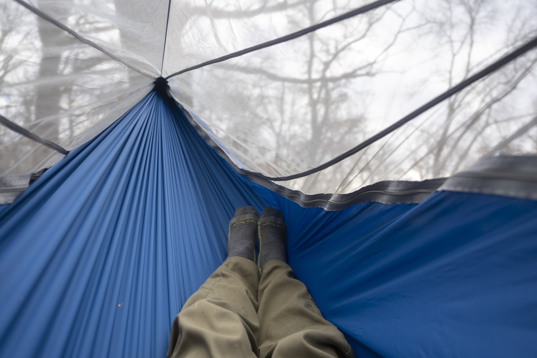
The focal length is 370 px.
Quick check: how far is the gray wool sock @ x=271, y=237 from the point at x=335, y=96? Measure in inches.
19.6 in
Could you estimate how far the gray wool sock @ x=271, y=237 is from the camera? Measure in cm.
122.8 cm
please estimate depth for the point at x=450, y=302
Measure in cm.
69.0 cm
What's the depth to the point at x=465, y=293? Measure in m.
0.677 m
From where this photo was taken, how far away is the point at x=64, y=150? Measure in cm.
107.2 cm
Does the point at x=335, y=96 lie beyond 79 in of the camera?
No
